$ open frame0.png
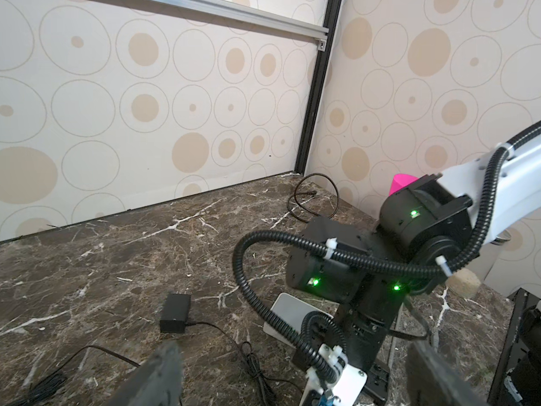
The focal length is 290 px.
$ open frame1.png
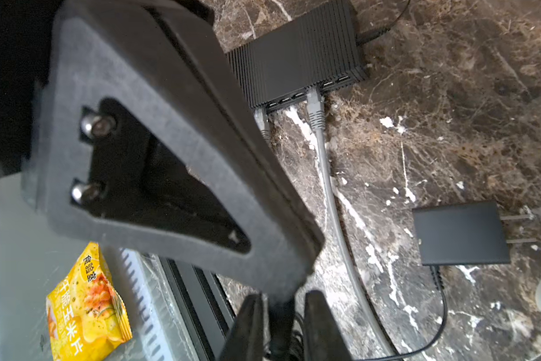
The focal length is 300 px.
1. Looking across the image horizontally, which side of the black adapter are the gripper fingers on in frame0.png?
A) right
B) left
A
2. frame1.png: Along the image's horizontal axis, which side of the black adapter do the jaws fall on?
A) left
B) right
A
